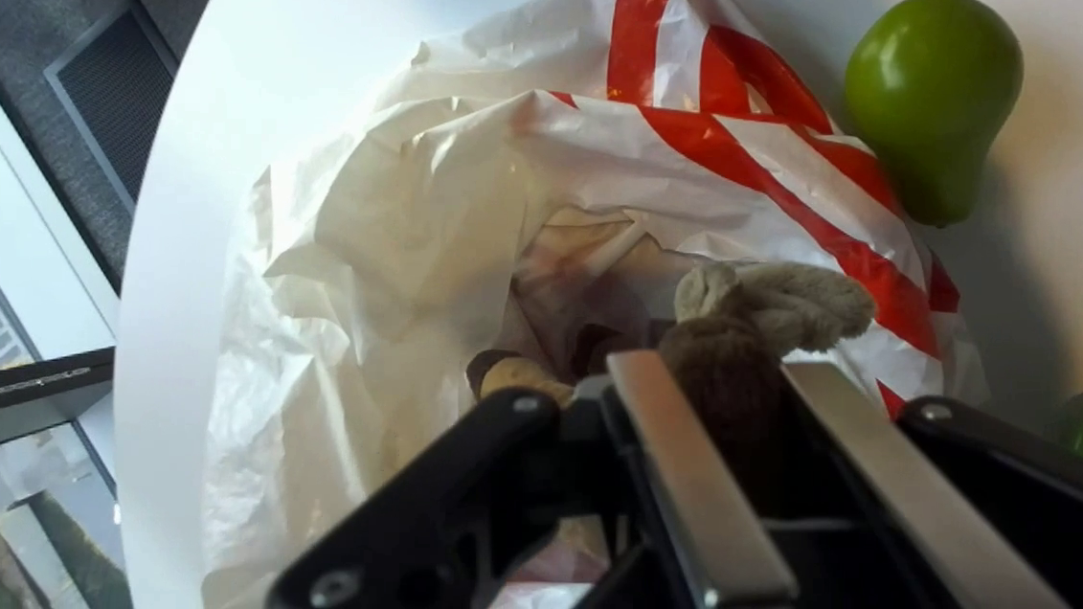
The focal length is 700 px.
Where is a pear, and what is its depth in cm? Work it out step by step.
Location: (936, 97)
Edges: (846, 69), (999, 132)
Size in pixels = √((999 - 846)² + (132 - 69)²) = 165 px
Real size ≈ 6.6 cm
Distance from the camera = focal length · real size / size in pixels = 700 · 6.6 / 165 = 28.0 cm
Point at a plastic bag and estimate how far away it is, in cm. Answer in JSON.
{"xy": [395, 208], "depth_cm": 28.6}
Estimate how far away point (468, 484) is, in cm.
9.7
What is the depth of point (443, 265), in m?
0.300
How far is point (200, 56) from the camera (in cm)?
40.2
